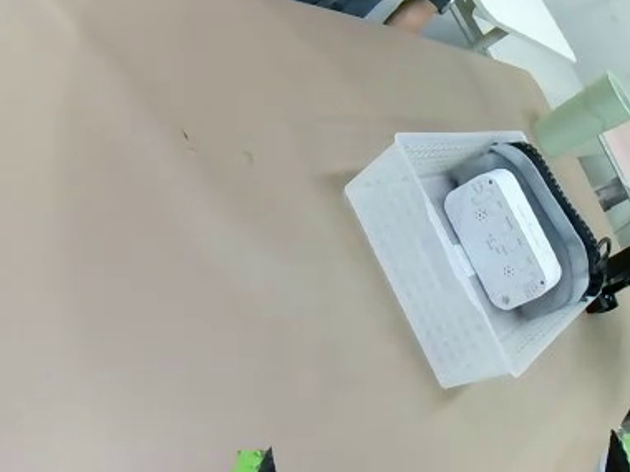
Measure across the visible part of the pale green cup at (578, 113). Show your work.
Physical span ~ 7.9 cm
Opposite edges: (570, 98), (594, 140)
Span in pixels = sqrt((594 - 570)**2 + (140 - 98)**2) = 48 px
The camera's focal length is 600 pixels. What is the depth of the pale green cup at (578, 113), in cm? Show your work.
Depth = focal length * physical span / span in pixels = 600 * 7.9 / 48 = 98.8 cm
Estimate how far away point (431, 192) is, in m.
0.61
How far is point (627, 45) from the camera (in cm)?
263.7
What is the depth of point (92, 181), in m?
0.33
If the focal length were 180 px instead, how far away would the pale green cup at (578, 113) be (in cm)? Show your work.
Depth = focal length * physical span / span in pixels = 180 * 7.9 / 48 = 29.6 cm
